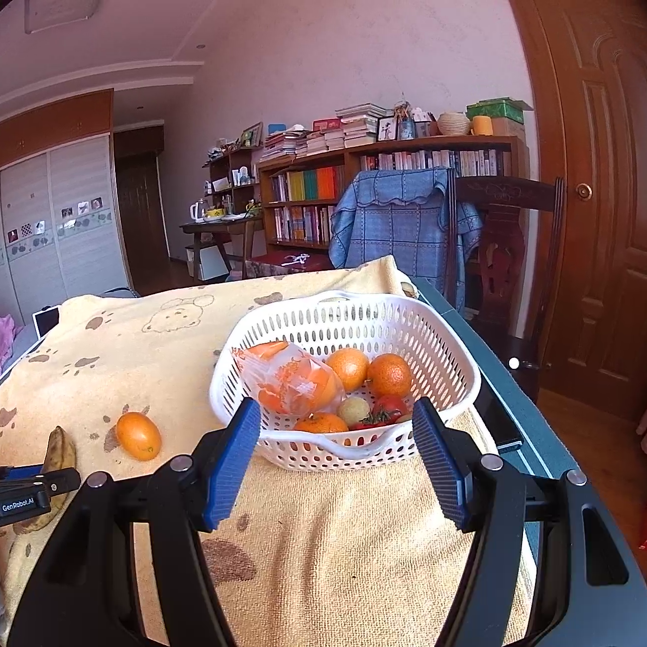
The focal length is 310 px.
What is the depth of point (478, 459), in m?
0.075
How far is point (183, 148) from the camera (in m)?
3.284
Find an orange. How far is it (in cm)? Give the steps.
Location: (349, 362)
Endpoints: (338, 349), (362, 383)
Span in the image = √((362 − 338)² + (383 − 349)²) = 42 px
Physical span ≈ 3.5 cm
Depth = focal length × physical span / span in the image = 310 × 3.5 / 42 = 25.8 cm
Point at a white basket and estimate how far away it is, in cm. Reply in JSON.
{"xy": [377, 324], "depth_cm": 28.7}
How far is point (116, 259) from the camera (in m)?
2.854
